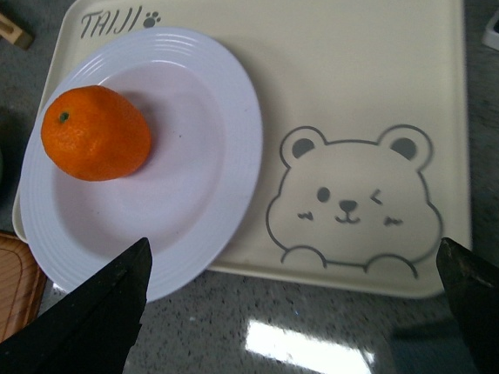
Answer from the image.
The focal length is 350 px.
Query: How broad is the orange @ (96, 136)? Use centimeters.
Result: Something like 7.5 cm.
